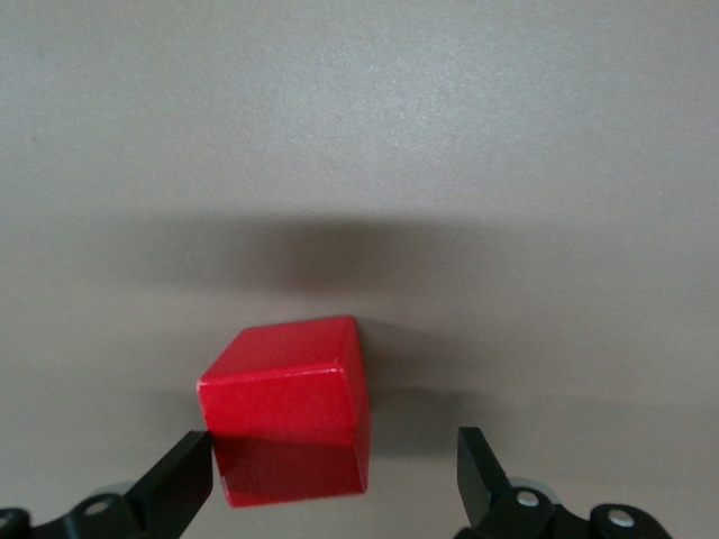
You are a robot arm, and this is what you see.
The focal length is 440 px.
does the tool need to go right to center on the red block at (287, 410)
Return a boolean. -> False
